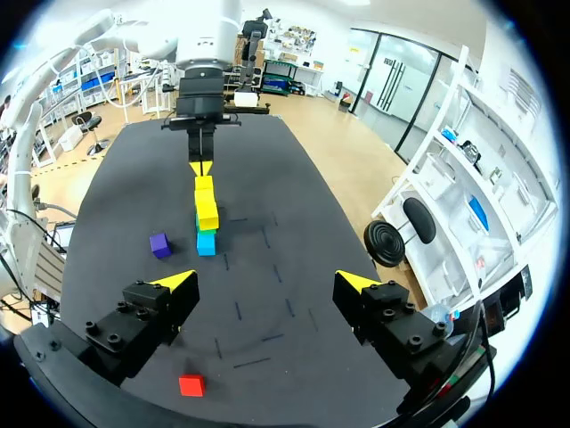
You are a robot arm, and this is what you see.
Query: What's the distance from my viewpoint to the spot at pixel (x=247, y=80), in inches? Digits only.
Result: 80.2
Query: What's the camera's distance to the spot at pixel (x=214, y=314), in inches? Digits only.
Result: 9.9
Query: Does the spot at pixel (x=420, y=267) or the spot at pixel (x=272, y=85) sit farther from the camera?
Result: spot at pixel (x=272, y=85)
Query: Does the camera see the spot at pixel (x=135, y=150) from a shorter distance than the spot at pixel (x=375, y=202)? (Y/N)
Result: Y.
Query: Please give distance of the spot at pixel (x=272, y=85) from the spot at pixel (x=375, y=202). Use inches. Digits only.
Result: 125.2
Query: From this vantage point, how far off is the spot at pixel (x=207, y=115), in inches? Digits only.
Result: 8.4
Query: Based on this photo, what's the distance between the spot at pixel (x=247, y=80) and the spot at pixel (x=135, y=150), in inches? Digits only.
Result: 85.2
